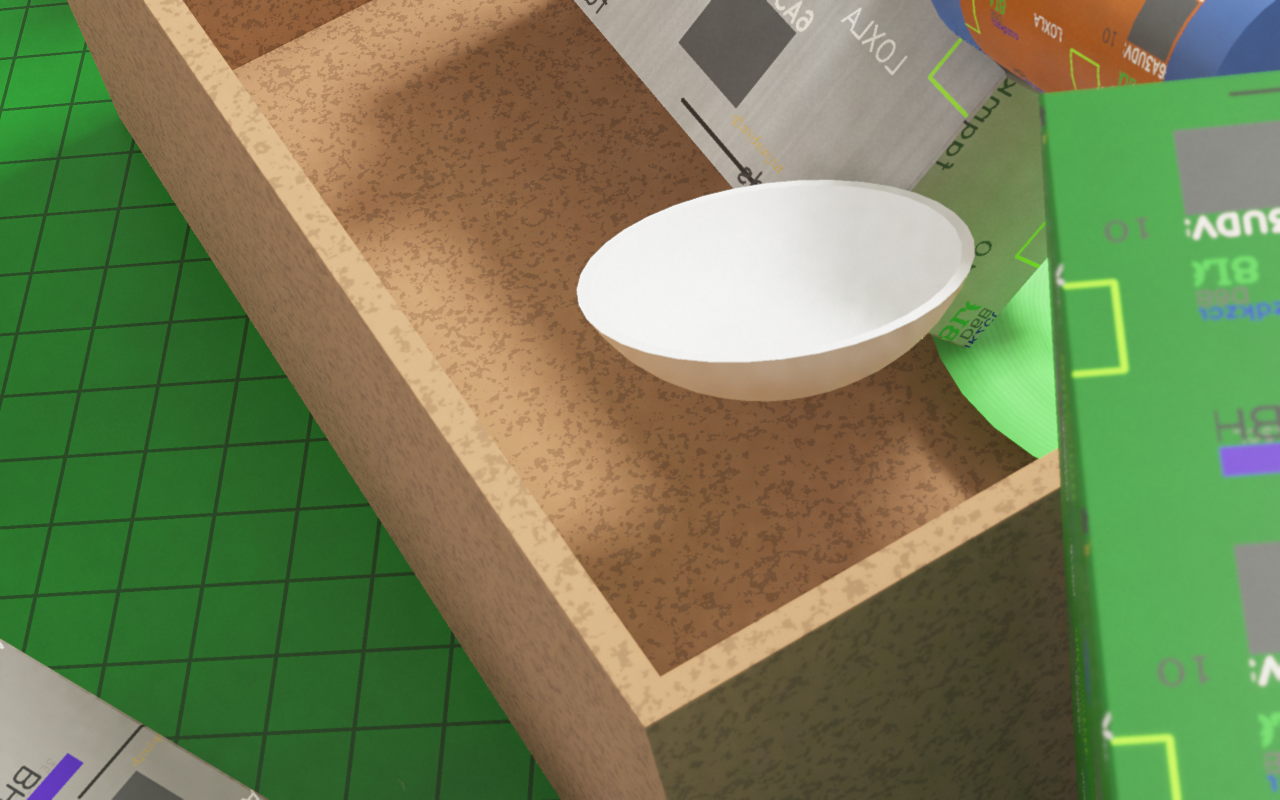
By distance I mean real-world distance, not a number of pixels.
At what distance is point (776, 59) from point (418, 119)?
17.3 centimetres

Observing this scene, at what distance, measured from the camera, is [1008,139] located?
0.651m

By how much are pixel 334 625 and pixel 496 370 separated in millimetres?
91

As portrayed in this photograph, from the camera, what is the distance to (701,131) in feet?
2.265

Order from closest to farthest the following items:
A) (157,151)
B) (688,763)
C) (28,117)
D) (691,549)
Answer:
(688,763), (691,549), (157,151), (28,117)

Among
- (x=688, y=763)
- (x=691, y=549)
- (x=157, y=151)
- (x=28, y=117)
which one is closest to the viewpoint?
(x=688, y=763)

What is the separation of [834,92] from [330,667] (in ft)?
0.663

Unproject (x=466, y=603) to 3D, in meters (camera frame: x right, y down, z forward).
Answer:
(-0.042, 0.049, 0.634)

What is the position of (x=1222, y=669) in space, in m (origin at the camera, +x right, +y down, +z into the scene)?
(0.075, 0.035, 0.336)

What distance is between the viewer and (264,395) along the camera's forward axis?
76.0 cm

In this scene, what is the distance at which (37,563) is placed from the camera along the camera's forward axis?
28.95 inches

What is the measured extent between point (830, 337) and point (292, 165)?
13.7 cm

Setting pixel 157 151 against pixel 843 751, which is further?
pixel 157 151

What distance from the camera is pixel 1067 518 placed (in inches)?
17.55

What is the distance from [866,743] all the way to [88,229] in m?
0.387

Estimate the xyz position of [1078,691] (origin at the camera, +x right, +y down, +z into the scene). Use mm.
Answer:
(79, 53, 473)

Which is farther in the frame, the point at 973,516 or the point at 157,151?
the point at 157,151

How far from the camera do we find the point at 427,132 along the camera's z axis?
81.2 centimetres

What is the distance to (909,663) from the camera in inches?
19.85

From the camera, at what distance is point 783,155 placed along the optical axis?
671mm

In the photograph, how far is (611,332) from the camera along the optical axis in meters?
0.598

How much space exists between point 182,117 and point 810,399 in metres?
0.188
